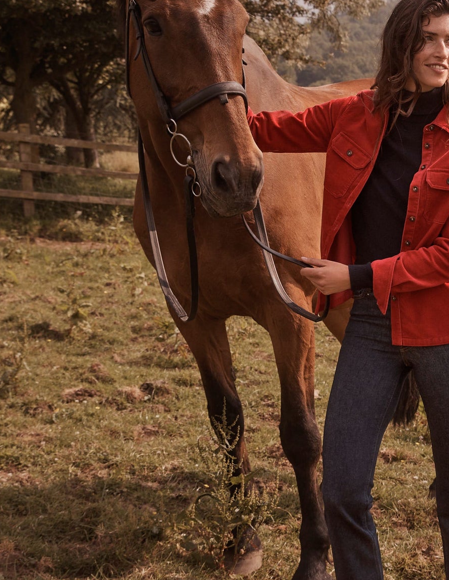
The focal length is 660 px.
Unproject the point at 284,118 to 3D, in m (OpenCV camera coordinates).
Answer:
(0.22, -0.63, 2.43)

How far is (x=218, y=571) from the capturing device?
290cm

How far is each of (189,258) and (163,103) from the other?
0.66m

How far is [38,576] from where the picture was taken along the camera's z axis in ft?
9.39

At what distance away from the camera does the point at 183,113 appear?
2.26 meters

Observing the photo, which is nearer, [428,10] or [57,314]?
[428,10]

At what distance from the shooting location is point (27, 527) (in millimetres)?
3260

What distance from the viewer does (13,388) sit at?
480cm

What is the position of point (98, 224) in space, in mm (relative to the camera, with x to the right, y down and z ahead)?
(-1955, -1019, 10571)

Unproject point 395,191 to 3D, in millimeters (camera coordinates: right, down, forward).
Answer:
(538, -309, 2060)

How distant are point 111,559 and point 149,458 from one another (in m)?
0.96

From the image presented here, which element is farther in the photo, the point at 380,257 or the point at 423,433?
the point at 423,433

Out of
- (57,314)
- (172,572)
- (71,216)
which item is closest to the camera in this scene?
(172,572)

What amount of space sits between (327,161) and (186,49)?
2.04 feet

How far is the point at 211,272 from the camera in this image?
2.76m

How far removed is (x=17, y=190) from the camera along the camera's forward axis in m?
10.5

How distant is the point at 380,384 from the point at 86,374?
11.5 feet

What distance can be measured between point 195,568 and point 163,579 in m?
0.17

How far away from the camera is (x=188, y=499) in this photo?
357cm

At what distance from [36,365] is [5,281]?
7.42 ft

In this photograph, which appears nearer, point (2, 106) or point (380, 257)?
point (380, 257)

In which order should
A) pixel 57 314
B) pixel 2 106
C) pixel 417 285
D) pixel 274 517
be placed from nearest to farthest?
pixel 417 285, pixel 274 517, pixel 57 314, pixel 2 106

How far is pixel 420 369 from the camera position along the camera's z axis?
1.98 meters
